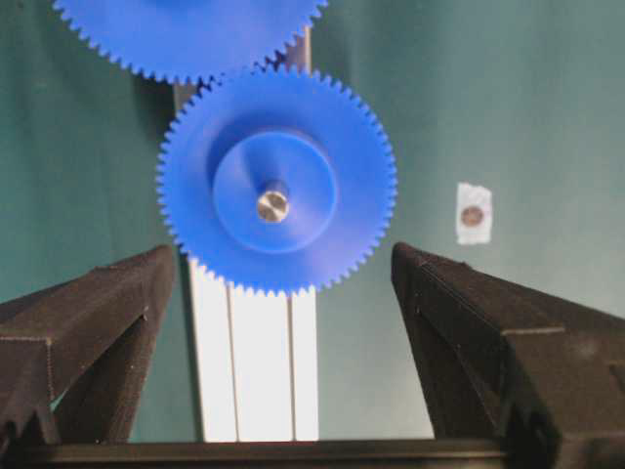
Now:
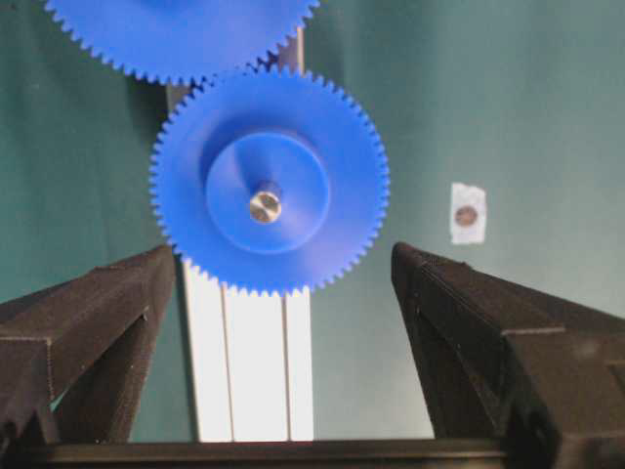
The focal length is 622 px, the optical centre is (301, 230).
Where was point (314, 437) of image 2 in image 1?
[319, 437]
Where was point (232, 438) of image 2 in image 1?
[237, 438]
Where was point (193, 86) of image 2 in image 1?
[201, 85]
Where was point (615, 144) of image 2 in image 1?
[622, 145]
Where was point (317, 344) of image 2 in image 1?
[322, 344]
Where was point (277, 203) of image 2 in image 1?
[285, 203]
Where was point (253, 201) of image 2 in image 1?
[261, 201]
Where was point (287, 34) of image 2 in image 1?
[295, 34]
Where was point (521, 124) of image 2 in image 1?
[528, 125]
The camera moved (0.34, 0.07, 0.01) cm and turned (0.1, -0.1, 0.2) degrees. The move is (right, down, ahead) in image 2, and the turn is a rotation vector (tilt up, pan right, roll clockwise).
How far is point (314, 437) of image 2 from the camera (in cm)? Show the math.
Match in image 1: (319, 437)
Lens distortion: small
Without the rotation = (319, 437) rotated by (-0.1, 0.1, -0.2) degrees = (321, 438)
Shift in x = 321 - 314 = 7 px, too small to triangulate
Depth ~ 37.1 cm
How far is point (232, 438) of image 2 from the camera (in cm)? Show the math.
Match in image 1: (237, 438)
Lens distortion: small
Without the rotation = (237, 438) rotated by (-0.1, 0.1, -0.2) degrees = (239, 439)
Shift in x = 239 - 232 = 7 px, too small to triangulate
Depth ~ 34.6 cm
